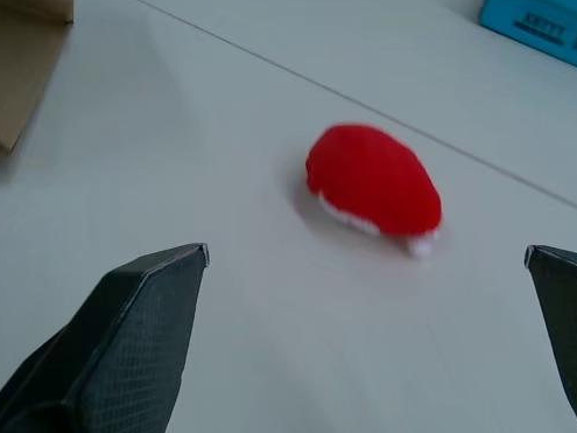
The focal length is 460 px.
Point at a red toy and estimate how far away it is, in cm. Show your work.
Position in the image: (372, 181)
Edges: (309, 150), (441, 214)
Size in pixels = √((441 - 309)² + (214 - 150)²) = 147 px
True size ≈ 6.8 cm
Distance from the camera = focal length · true size / size in pixels = 460 · 6.8 / 147 = 21.3 cm
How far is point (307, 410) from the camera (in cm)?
15.2
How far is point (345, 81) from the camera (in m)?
0.334
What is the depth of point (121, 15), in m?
0.314
